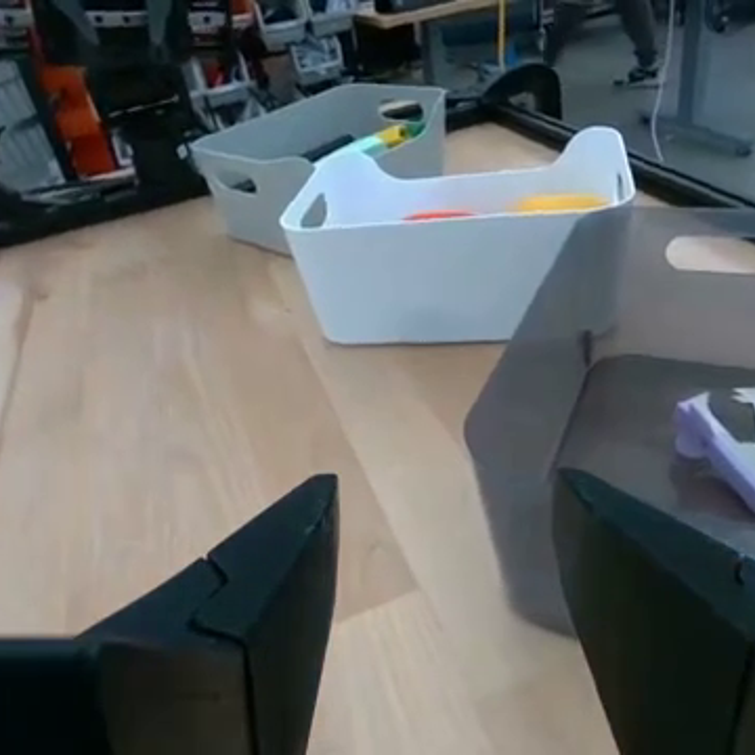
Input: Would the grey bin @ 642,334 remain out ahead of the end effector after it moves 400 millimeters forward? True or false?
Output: false
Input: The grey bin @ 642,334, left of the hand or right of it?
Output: right
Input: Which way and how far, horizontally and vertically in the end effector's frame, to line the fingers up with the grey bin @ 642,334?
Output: right 126 millimeters, down 46 millimeters
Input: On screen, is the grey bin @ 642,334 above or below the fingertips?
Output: above
